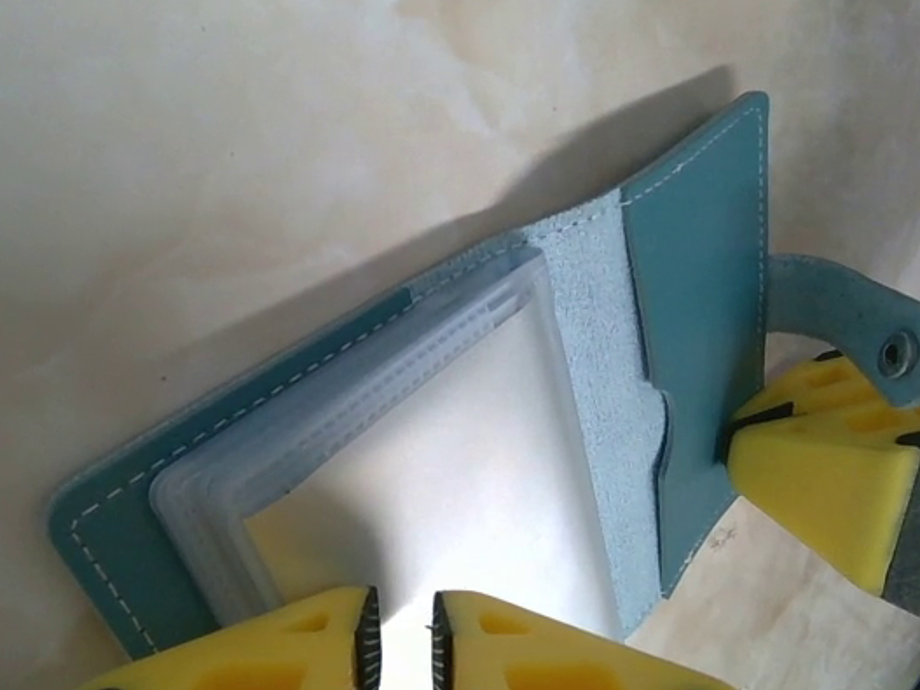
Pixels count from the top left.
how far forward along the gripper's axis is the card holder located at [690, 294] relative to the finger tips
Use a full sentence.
The gripper's remaining advance to be level with the card holder located at [690, 294] is 6.3 cm.

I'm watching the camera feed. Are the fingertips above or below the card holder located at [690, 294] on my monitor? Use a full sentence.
In the image, the fingertips are below the card holder located at [690, 294].

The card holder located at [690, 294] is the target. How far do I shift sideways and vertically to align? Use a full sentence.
To aim the arm at the card holder located at [690, 294], jog it 5.8 cm right and 2.5 cm up.

